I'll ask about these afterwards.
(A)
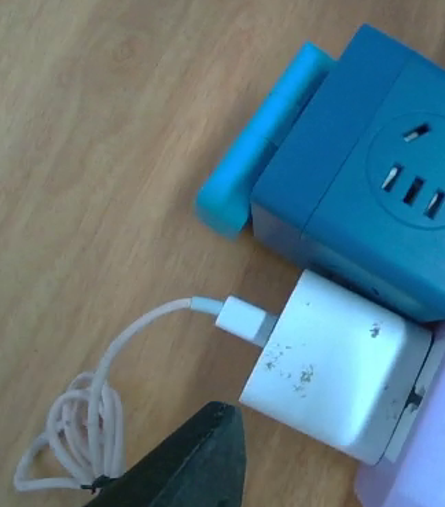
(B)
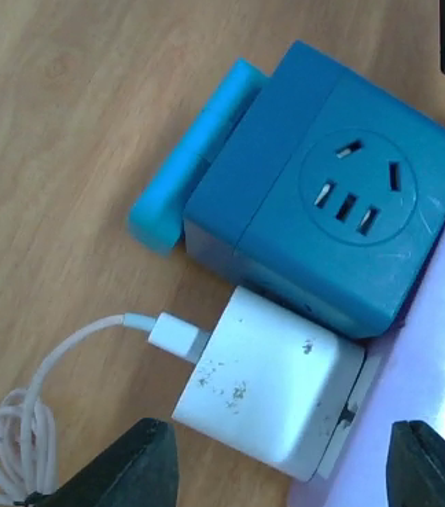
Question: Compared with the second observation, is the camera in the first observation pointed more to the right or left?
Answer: left

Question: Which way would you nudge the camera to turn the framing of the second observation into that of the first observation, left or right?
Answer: left

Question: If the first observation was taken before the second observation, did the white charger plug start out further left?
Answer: no

